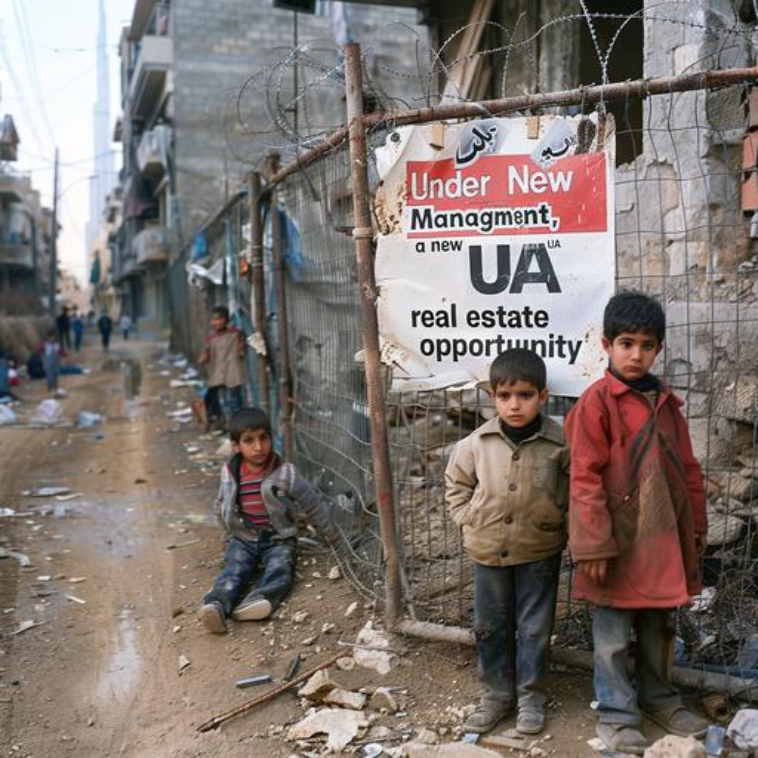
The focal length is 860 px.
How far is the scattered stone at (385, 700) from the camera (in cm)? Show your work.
Edges: (368, 705), (399, 705)
Real size ≈ 11.8 cm
Size in the image = 399 - 368 = 31 px
Depth = focal length * real size / size in the image = 860 * 11.8 / 31 = 327.4 cm
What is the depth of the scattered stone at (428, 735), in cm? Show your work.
Edges: (416, 738), (438, 738)
Real size ≈ 7.9 cm
Size in the image = 438 - 416 = 22 px
Depth = focal length * real size / size in the image = 860 * 7.9 / 22 = 308.8 cm
